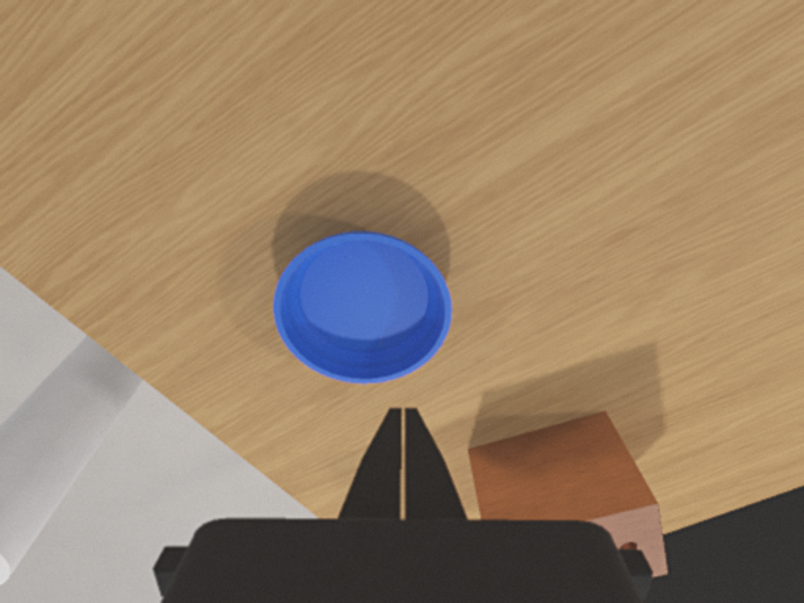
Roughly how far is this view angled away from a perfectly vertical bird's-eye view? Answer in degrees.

31

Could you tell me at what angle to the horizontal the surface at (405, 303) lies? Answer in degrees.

0

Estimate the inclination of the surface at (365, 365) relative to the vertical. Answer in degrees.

24

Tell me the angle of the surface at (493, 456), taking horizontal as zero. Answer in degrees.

90

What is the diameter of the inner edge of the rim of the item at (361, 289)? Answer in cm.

9.3

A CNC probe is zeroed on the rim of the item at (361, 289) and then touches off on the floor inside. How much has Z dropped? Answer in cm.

1.9

